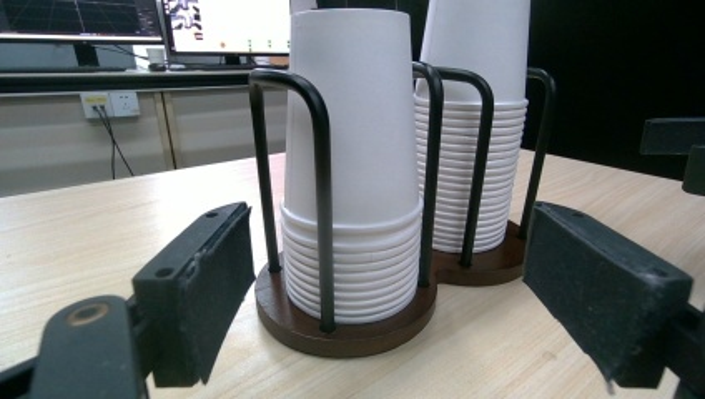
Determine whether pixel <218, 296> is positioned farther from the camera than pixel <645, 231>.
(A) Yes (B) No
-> B
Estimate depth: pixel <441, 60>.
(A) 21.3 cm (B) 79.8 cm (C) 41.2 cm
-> A
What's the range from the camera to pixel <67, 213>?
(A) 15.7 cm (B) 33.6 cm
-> B
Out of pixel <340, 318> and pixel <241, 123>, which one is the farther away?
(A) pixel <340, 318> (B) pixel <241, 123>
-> B
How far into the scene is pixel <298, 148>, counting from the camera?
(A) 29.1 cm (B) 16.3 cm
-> B
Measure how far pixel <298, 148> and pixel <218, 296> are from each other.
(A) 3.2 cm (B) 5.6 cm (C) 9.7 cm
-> C
